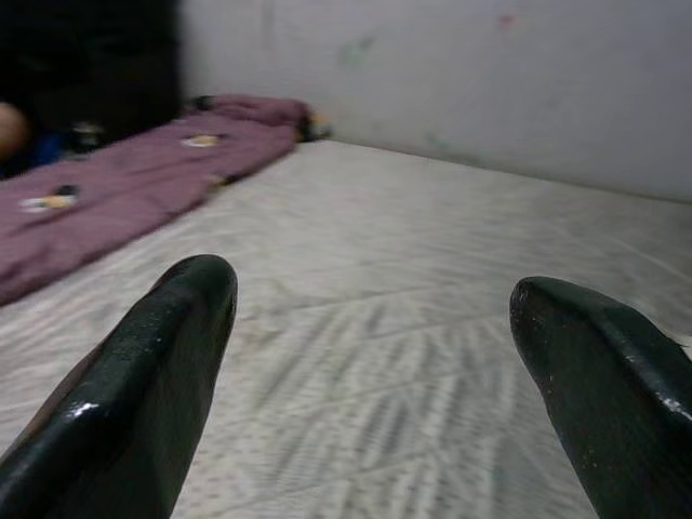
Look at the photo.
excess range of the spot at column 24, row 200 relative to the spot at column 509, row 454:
46.0 centimetres.
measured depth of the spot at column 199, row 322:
7.9 centimetres.
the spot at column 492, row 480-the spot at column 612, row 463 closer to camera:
The spot at column 612, row 463.
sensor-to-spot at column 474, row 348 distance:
63.8 centimetres.
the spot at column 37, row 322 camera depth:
64.8 centimetres.
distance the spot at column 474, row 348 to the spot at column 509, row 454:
17.1 centimetres.
